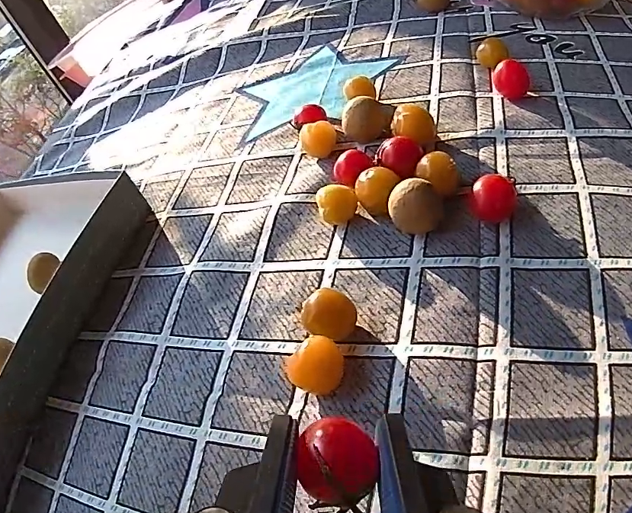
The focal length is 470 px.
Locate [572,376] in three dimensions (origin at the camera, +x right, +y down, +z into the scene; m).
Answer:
(0.093, 0.042, 0.148)

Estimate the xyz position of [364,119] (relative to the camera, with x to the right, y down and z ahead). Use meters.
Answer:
(0.026, -0.076, 0.251)

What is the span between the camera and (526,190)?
0.676 ft

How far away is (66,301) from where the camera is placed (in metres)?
0.24

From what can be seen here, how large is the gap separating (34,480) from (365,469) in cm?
19.5

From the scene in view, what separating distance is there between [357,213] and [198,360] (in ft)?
0.34

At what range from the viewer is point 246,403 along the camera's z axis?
0.18 meters

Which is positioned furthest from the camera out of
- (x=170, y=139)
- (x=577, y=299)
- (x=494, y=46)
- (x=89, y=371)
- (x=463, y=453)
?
(x=170, y=139)

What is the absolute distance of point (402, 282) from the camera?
0.648 ft

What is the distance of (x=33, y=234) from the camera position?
33.7 cm

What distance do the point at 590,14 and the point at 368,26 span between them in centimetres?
18.7

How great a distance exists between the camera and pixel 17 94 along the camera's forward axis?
118.2cm

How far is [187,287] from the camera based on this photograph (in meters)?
0.23

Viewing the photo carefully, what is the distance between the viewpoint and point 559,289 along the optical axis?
17.1cm

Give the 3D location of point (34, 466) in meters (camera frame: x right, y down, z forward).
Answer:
(-0.153, 0.107, 0.200)

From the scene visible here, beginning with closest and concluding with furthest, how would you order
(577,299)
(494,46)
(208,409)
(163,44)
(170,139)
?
(577,299), (208,409), (494,46), (170,139), (163,44)

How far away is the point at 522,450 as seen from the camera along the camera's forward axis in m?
0.14

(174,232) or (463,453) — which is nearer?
(463,453)

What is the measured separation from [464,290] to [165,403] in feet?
0.46

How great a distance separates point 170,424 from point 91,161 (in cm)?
28.4

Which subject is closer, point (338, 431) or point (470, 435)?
point (338, 431)

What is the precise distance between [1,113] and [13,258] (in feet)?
3.81
